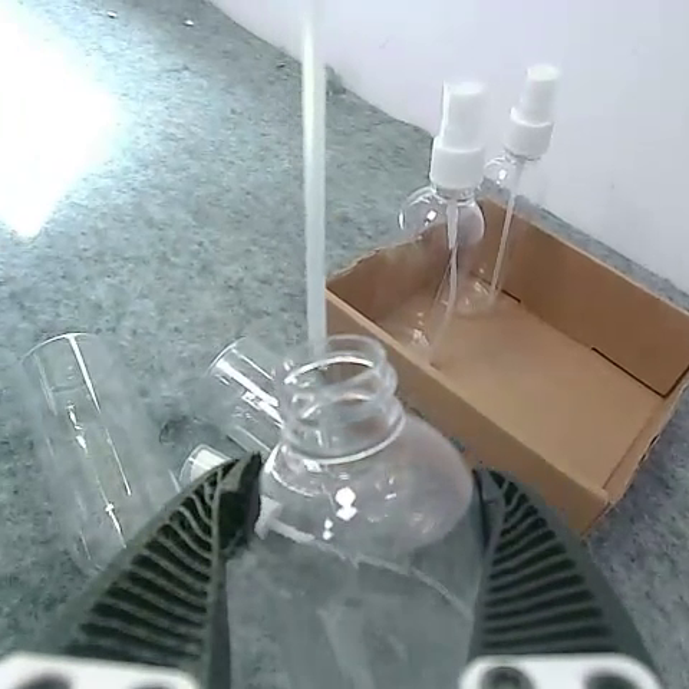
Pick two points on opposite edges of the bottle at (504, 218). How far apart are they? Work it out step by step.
True span ≈ 14.9 cm
Opposite edges: (481, 311), (543, 64)
Span in the image = sqrt((543 - 481)^2 + (311 - 64)^2) = 255 px
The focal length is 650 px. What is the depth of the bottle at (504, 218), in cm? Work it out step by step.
Depth = focal length * true span / span in the image = 650 * 14.9 / 255 = 38.0 cm
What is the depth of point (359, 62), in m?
0.589
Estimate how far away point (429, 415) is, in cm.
29.0
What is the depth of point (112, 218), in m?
0.393
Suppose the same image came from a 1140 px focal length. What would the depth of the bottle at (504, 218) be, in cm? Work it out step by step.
Depth = focal length * true span / span in the image = 1140 * 14.9 / 255 = 66.6 cm
